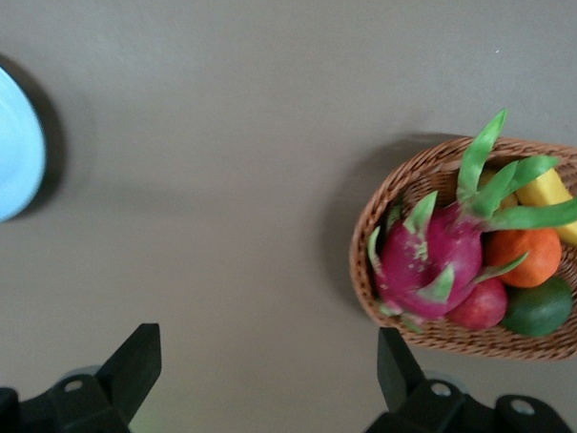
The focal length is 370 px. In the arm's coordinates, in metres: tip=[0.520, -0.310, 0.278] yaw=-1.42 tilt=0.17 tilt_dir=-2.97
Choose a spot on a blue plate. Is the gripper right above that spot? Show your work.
Blue plate: at (15, 149)
Going straight down, the gripper lands at: (282, 200)
Offset right in the picture ≈ -0.296 m
Offset up in the picture ≈ 0.068 m
Picture right, in the arm's axes = (cos(yaw), sin(yaw)) = (cos(-1.42), sin(-1.42)) = (0.150, -0.989)
Picture up, in the arm's axes = (-sin(yaw), cos(yaw)) = (0.989, 0.150)
Move = offset right × picture right + offset up × picture up = -0.296 × (0.150, -0.989) + 0.068 × (0.989, 0.150) = (0.023, 0.303) m
New position = tip + move = (0.520, -0.310) + (0.023, 0.303) = (0.543, -0.007) m
Length of the move = √(0.023² + 0.303²) = 0.304 m
Lined up (within 0.02 m)? 0.304 ≥ 0.02, so no
